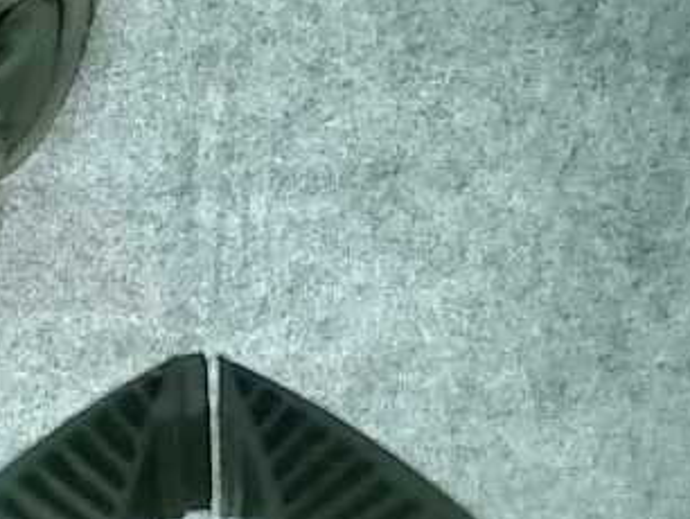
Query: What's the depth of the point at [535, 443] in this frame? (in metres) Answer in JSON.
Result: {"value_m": 0.237}
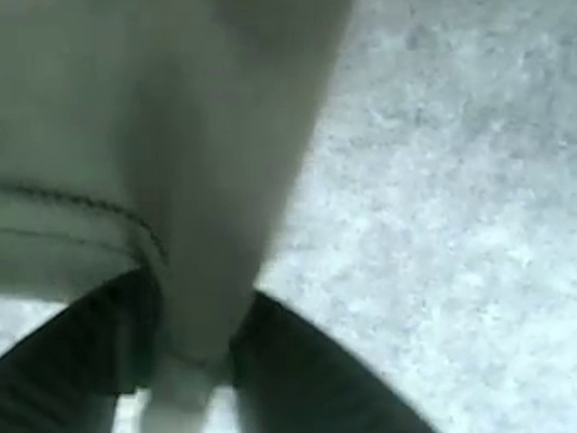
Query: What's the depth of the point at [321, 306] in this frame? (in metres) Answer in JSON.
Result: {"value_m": 0.175}
